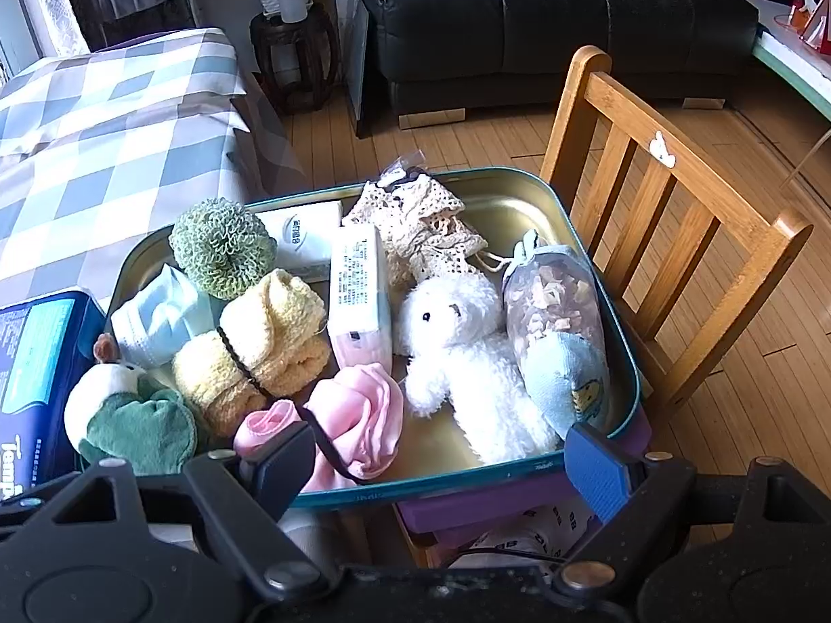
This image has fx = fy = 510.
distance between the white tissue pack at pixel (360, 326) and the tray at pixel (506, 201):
0.165 metres
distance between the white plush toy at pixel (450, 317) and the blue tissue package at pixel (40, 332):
0.241 metres
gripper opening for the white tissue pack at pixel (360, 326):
0.029 metres
